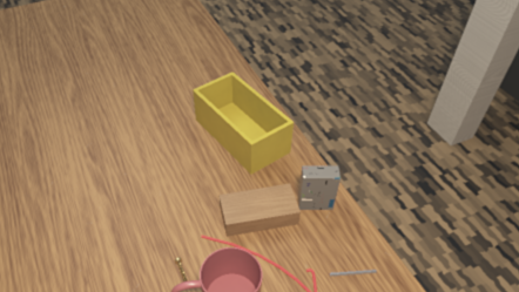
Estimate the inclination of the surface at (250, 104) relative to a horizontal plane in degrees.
90°
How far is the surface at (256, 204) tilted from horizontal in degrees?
0°
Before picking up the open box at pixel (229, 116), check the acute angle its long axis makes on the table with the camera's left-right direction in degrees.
52°
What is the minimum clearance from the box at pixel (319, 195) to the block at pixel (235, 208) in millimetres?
8 mm
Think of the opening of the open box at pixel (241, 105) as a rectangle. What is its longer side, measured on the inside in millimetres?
163 mm
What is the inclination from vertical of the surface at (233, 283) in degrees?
90°
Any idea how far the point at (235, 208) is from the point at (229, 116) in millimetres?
241 mm
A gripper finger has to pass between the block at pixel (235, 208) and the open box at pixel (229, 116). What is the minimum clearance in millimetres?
59 mm
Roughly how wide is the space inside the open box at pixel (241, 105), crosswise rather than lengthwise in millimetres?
77 mm
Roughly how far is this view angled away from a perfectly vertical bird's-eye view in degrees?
45°
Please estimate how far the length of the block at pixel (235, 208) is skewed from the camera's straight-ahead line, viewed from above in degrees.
75°
